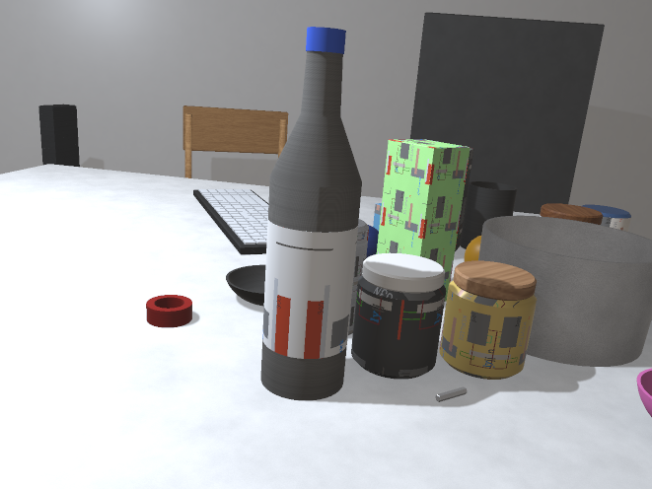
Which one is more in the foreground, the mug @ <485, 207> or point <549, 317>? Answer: Point <549, 317>
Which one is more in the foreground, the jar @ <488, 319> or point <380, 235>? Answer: The jar @ <488, 319>
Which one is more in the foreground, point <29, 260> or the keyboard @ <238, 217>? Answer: Point <29, 260>
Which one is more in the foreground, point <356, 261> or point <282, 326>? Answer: Point <282, 326>
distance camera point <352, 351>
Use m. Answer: 0.565 metres
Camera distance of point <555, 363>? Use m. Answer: 0.597 metres
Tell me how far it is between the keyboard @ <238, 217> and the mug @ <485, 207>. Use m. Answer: 0.431 metres
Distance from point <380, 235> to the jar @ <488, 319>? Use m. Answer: 0.240 metres
